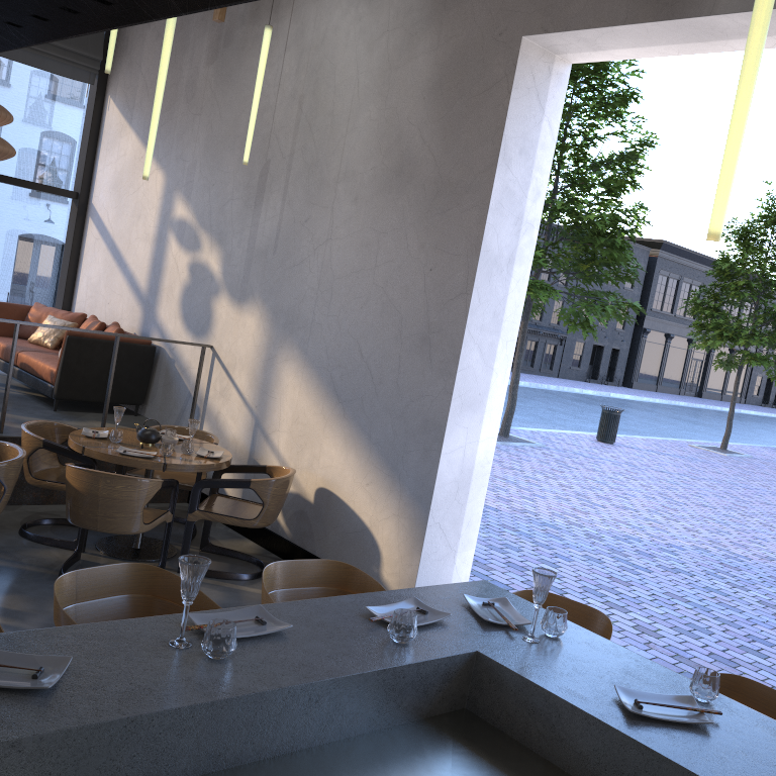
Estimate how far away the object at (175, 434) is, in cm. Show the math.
Edge pixels: (160, 435), (189, 434)
Real size ≈ 21.9 cm
Apparent size = √((189 - 160)² + (435 - 434)²) = 29 px
Focal length ≈ 900 px
Distance = focal length × real size / apparent size = 900 × 21.9 / 29 = 679.7 cm
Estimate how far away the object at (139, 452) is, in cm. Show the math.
Edge pixels: (116, 449), (156, 455)
Real size ≈ 26.6 cm
Apparent size = √((156 - 116)² + (455 - 449)²) = 40 px
Distance = focal length × real size / apparent size = 900 × 26.6 / 40 = 598.5 cm
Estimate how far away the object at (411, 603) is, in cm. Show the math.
Edge pixels: (366, 607), (448, 615)
Real size ≈ 25.8 cm
Apparent size = √((448 - 366)² + (615 - 607)²) = 82 px
Distance = focal length × real size / apparent size = 900 × 25.8 / 82 = 283.2 cm
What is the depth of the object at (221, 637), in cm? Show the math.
Edge pixels: (221, 620), (220, 659)
Real size ≈ 10.0 cm
Apparent size = √((221 - 220)² + (659 - 620)²) = 39 px
Distance = focal length × real size / apparent size = 900 × 10.0 / 39 = 230.8 cm
